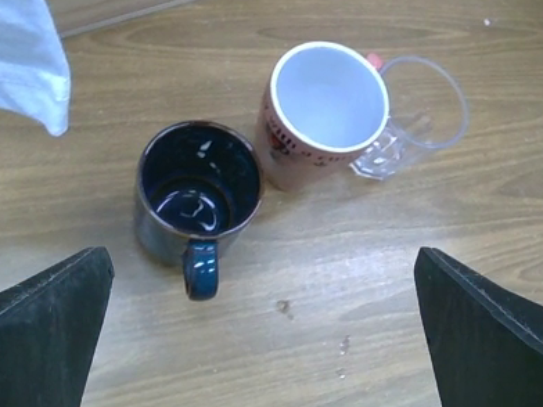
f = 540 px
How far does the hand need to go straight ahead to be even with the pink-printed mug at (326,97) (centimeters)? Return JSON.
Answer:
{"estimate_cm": 17.3}
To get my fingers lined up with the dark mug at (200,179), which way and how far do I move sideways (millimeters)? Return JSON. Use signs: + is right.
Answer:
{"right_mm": -45}
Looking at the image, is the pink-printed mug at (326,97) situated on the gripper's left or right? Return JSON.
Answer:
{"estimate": "right"}
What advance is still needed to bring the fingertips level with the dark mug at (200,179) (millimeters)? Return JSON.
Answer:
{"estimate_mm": 137}
